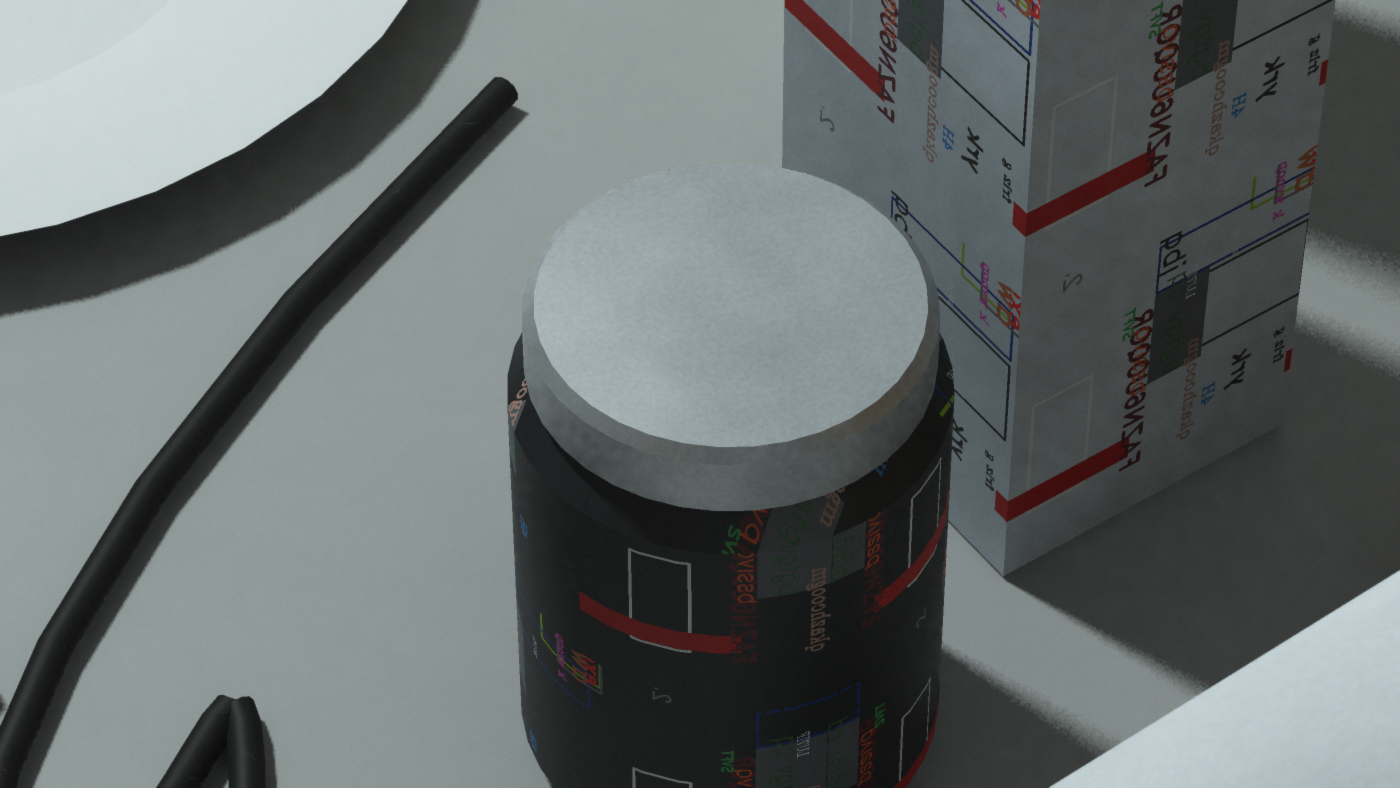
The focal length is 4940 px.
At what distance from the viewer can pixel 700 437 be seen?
0.78 metres

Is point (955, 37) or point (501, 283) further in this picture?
point (501, 283)

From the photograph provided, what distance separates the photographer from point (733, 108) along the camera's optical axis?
985 mm

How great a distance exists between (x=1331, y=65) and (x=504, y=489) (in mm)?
199

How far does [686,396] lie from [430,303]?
0.17 m

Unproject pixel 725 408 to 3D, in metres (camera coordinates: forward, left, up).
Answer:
(0.785, -0.004, -0.002)

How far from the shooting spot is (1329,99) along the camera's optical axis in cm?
98.6

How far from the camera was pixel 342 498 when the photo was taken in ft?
3.00

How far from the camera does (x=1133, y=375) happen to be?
0.88m

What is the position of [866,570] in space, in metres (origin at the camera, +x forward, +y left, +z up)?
(0.804, -0.027, -0.029)

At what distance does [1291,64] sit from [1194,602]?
106 millimetres

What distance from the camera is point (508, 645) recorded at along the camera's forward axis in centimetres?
89.0

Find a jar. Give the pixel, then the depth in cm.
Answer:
[730, 488], 78.3 cm

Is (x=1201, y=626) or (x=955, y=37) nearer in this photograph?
(x=955, y=37)

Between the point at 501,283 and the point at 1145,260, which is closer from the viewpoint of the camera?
the point at 1145,260

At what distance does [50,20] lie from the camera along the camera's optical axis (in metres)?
1.00

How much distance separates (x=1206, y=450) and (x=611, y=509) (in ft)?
0.53

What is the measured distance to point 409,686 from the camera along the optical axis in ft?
2.90
